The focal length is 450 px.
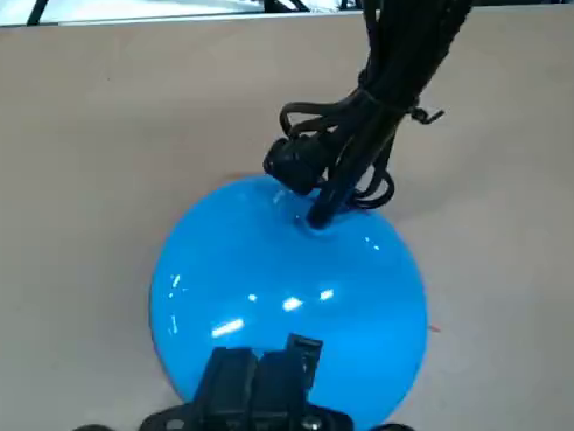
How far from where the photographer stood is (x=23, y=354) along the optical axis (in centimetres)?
19.0

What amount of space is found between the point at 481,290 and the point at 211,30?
23.5cm

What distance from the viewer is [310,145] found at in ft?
0.62

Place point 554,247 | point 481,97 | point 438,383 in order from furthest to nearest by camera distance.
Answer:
point 481,97 → point 554,247 → point 438,383

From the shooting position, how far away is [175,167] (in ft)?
0.82

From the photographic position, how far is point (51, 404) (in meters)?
0.18

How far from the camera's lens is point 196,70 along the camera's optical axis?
0.928 feet

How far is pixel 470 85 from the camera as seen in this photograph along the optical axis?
0.34 metres

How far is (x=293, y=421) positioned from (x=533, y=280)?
22.2 centimetres

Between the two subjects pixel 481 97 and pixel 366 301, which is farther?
pixel 481 97

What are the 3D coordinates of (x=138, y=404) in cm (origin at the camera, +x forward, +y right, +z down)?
(19.1, -6.4, 8.2)

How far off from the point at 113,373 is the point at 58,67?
17.7cm

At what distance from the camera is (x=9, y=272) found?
204 millimetres

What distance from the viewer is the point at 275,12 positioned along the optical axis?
33.5 cm

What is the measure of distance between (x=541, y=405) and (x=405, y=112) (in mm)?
183

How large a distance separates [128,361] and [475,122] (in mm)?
270

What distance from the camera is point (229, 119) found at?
0.27 meters

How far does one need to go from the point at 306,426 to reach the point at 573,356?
221 mm

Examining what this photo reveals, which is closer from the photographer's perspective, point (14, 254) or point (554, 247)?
point (14, 254)

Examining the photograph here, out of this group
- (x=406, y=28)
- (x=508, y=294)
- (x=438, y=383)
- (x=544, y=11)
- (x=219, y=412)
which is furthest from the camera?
(x=544, y=11)

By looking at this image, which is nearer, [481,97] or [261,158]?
[261,158]

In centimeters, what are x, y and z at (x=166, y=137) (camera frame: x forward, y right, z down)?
(25.6, -6.8, -4.4)

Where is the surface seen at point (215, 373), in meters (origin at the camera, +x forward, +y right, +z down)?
(0.127, -0.020, 0.045)
